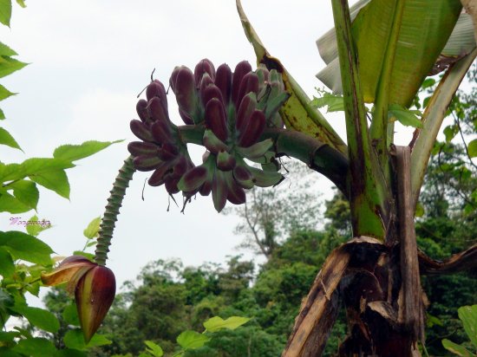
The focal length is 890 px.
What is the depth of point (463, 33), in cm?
350.2
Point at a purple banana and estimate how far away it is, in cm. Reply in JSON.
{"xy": [185, 89], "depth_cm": 257.4}
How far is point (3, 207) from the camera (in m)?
2.650
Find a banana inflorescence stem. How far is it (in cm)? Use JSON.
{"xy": [113, 210], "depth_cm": 239.7}
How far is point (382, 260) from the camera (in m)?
2.653
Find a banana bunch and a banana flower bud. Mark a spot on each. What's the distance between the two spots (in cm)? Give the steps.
Banana bunch: pixel (222, 132), depth ≈ 253.6 cm
Banana flower bud: pixel (86, 289), depth ≈ 234.7 cm
Offset across the image ≈ 55.2 cm
Depth offset = 253.6 - 234.7 = 18.9 cm
Total distance = √(offset across the image² + depth offset²) = √(55.2² + 18.9²) = 58.3 cm
